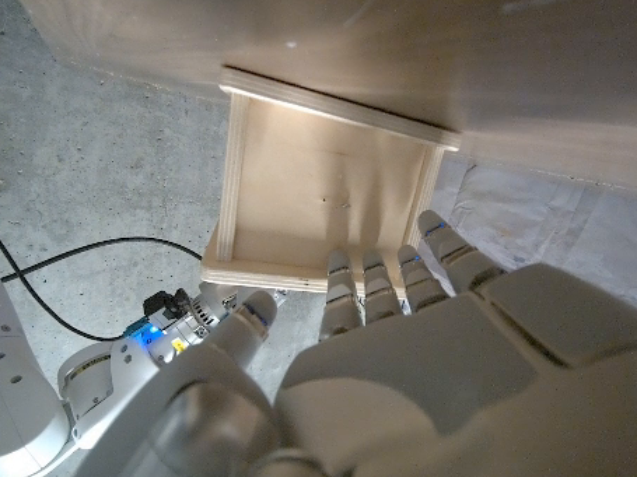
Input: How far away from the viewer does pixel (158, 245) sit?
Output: ~94.0 cm
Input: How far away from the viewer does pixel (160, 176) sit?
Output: ~89.5 cm
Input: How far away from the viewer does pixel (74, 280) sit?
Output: ~85.9 cm
